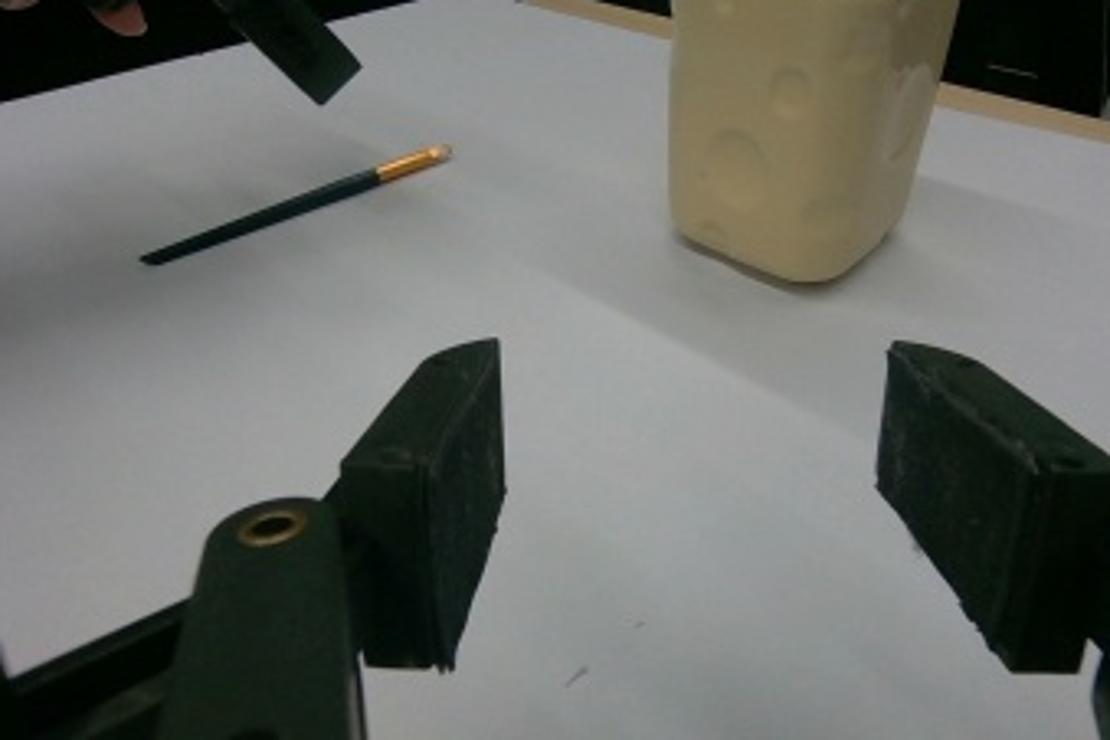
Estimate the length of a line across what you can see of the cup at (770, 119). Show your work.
Real size: about 9.6 cm
Opposite edges: (669, 119), (928, 119)
Size in the image = 928 - 669 = 259 px
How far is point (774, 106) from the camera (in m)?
0.234
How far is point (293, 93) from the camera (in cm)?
45.4
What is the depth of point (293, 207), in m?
0.332
